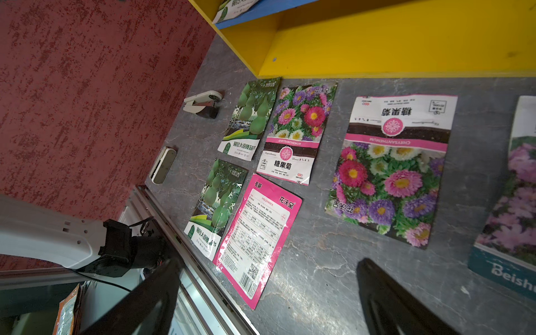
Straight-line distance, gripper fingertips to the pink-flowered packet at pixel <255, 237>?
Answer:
0.234 m.
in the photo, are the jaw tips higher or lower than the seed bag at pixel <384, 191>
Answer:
Lower.
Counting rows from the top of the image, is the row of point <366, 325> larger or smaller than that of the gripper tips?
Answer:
Larger.
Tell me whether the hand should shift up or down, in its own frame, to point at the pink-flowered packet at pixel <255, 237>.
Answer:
Down.
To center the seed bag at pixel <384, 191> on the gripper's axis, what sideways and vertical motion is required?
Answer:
Right by 0.147 m, then down by 0.045 m.
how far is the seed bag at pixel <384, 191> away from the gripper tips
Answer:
0.203 m.
